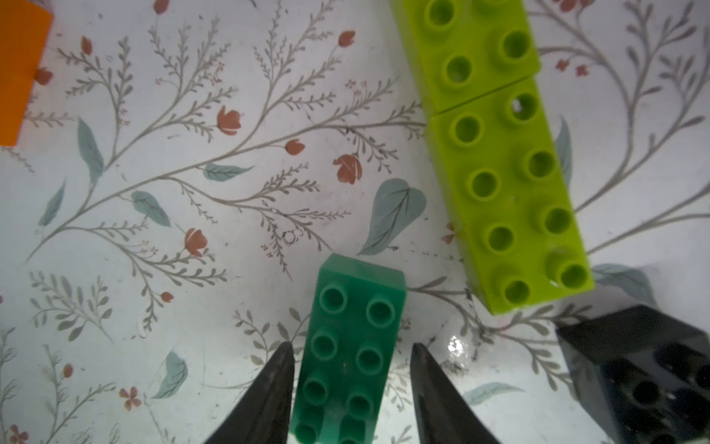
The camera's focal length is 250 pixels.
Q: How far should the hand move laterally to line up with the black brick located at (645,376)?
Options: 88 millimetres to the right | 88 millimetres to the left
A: 88 millimetres to the right
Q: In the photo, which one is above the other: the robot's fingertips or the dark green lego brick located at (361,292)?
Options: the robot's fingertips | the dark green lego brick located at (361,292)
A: the dark green lego brick located at (361,292)
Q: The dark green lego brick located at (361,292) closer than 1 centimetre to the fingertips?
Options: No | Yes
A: No
